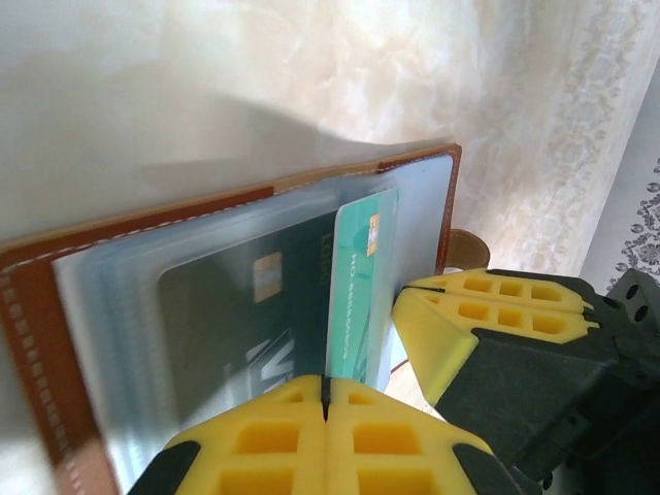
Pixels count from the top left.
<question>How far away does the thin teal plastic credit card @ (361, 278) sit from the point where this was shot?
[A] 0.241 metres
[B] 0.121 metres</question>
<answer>B</answer>
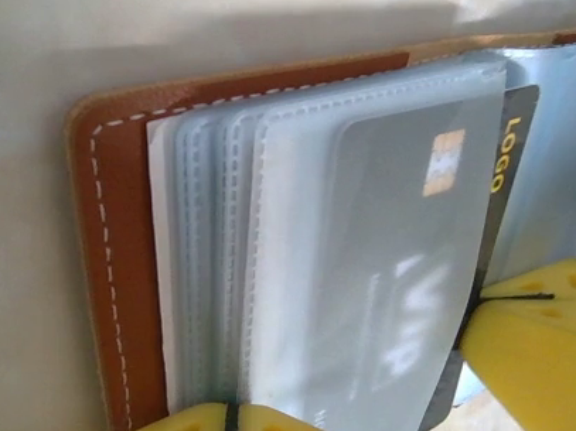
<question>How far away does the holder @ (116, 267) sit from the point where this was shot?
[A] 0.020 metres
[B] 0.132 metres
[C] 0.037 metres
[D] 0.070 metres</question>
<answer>D</answer>
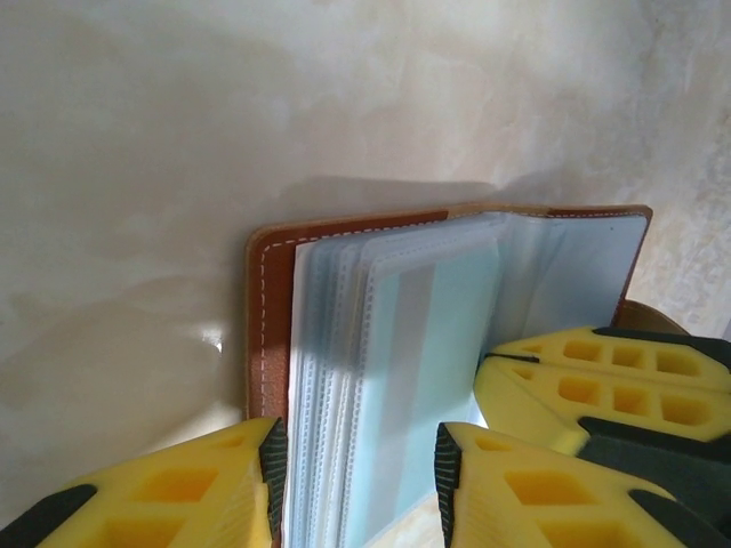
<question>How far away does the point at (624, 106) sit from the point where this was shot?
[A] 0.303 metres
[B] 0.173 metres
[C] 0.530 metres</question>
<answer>B</answer>
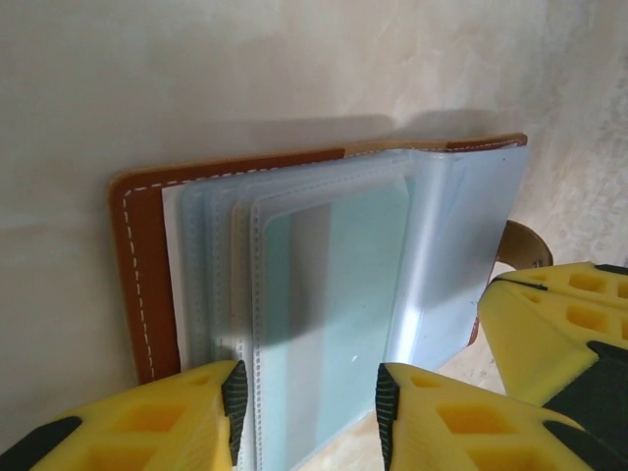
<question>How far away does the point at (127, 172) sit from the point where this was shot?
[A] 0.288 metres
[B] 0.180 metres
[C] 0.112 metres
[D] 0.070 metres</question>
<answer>D</answer>
